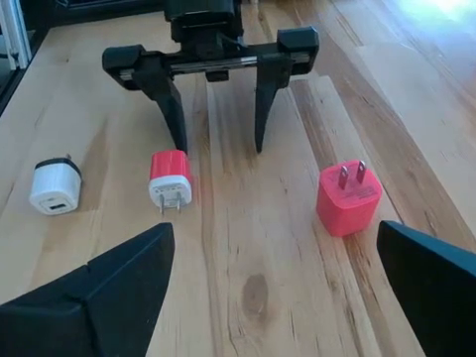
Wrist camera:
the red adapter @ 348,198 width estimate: 4.5 centimetres
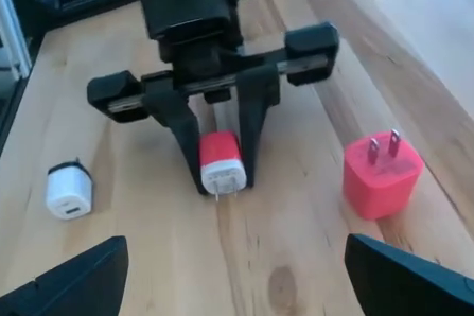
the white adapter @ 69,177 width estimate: 3.4 centimetres
